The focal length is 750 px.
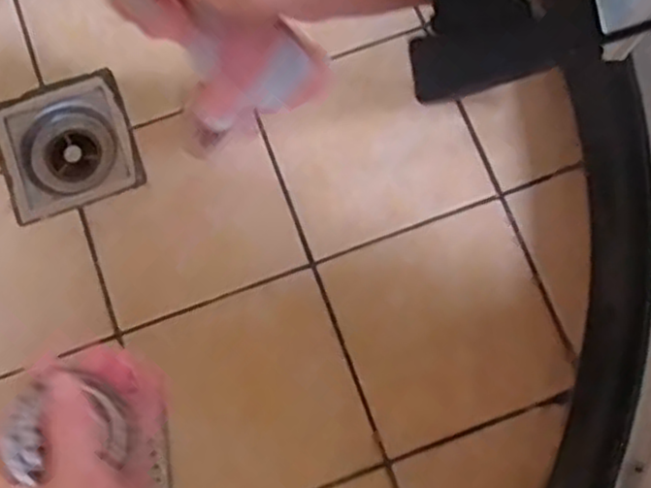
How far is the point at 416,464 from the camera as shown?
1.714 ft

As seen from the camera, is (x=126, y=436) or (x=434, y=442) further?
(x=434, y=442)

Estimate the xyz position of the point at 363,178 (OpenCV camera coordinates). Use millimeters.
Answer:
(28, -50, 561)

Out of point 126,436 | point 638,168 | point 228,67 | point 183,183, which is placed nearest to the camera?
point 126,436

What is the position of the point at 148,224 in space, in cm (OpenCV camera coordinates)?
(-13.2, -1.4, 55.2)

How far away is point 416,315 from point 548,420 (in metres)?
0.115

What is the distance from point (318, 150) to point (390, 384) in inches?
7.07

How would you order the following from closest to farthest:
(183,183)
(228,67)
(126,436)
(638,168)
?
(126,436) → (228,67) → (638,168) → (183,183)

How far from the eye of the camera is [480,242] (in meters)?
0.549

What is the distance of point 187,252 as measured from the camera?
1.795 feet

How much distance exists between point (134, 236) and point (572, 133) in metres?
0.337

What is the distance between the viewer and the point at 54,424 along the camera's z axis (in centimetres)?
31.9

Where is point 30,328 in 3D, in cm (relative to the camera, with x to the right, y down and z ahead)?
(-21.1, 6.1, 53.0)

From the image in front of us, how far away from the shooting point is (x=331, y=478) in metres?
0.517

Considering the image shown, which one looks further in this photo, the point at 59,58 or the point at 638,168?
the point at 59,58

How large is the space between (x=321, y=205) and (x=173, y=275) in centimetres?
12.1

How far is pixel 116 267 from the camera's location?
543mm

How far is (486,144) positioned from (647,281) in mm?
152

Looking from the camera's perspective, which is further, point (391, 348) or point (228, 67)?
point (391, 348)

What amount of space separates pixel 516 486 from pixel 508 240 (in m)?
0.171

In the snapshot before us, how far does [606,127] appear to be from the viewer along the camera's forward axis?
0.526 meters

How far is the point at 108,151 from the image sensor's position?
22.22 inches

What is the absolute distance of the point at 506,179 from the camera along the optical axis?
564mm
